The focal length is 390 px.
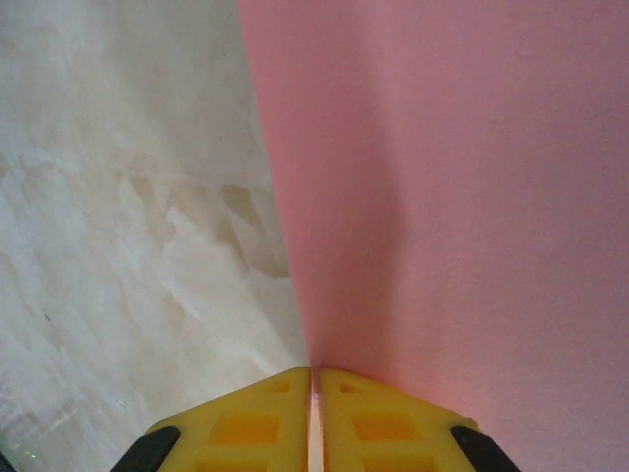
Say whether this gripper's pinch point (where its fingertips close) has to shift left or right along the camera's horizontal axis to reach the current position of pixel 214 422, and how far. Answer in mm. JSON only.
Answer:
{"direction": "left", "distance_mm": 18}

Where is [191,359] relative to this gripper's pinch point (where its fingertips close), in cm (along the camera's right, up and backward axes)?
(-4.0, -0.3, -2.9)

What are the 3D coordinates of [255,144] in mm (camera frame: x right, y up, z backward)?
(-13, 21, -84)

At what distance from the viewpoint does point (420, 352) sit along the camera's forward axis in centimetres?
7.6

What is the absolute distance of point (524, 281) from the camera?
0.06m

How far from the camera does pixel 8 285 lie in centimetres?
19.3

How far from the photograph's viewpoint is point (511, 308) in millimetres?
64

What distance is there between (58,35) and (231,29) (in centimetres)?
6.7

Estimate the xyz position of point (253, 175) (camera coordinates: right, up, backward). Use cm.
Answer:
(-1.4, 1.4, -8.7)

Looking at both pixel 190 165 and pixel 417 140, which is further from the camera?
pixel 190 165

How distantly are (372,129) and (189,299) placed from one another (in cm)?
7.5

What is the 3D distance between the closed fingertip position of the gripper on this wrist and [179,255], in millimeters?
52

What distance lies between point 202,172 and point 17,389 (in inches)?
9.59

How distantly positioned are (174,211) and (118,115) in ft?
0.10

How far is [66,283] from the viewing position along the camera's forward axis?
0.509 ft

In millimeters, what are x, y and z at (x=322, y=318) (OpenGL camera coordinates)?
(2, -17, -86)

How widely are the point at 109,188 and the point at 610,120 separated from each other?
123mm

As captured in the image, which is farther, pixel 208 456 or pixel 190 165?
pixel 190 165

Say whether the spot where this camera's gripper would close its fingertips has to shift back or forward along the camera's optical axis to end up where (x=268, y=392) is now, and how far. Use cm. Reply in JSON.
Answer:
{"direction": "back", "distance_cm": 1.7}

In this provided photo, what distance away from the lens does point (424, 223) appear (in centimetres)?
6.8

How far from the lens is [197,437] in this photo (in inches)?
2.39

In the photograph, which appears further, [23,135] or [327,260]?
[23,135]

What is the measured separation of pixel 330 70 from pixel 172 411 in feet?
0.42

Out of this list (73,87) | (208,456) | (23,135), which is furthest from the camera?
(23,135)

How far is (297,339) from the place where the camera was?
94mm

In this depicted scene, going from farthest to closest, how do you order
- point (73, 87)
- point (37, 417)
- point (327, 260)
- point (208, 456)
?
point (37, 417)
point (73, 87)
point (327, 260)
point (208, 456)

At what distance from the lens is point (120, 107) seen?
0.342 ft
